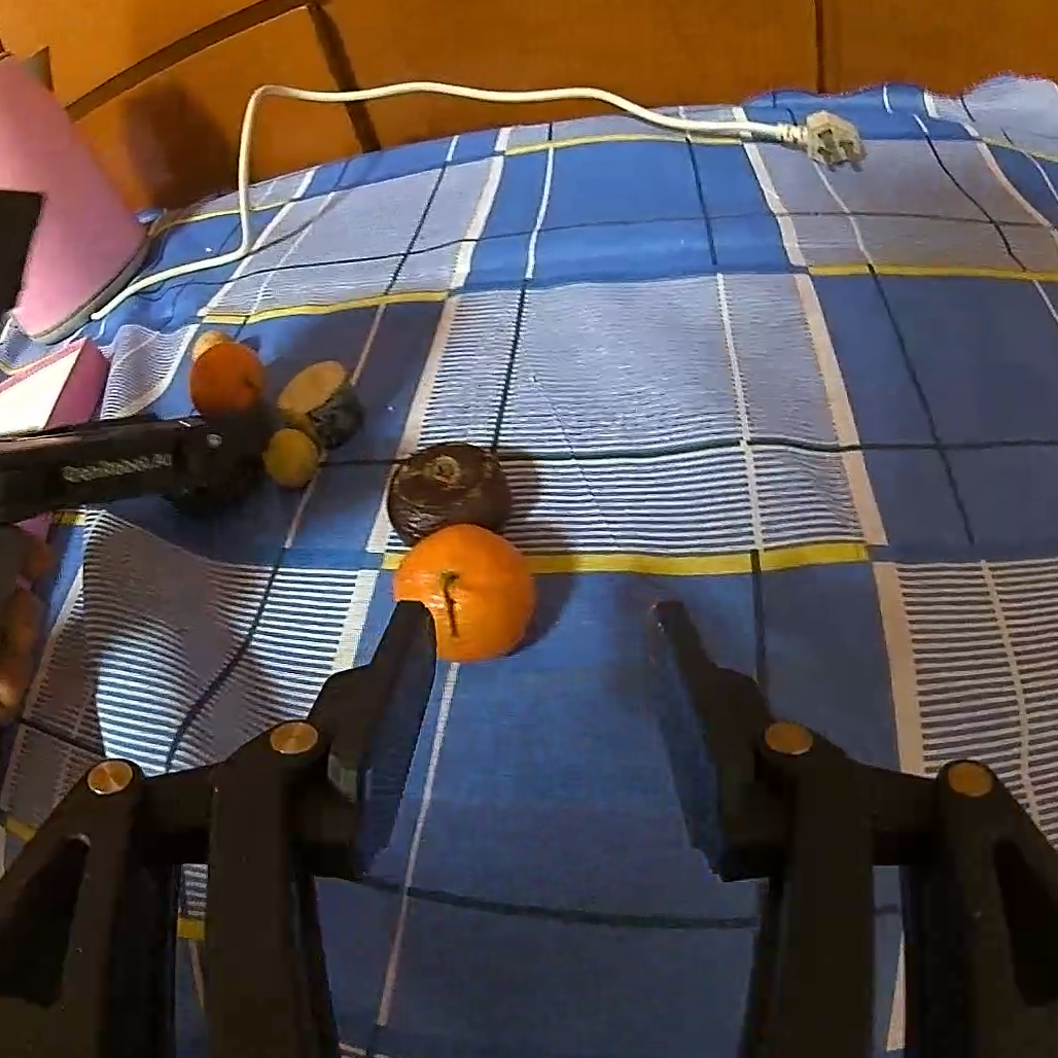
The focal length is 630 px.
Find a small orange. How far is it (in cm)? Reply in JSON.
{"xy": [469, 576], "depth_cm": 17.0}
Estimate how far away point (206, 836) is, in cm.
6.3
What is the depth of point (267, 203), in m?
0.46
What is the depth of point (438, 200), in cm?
38.7
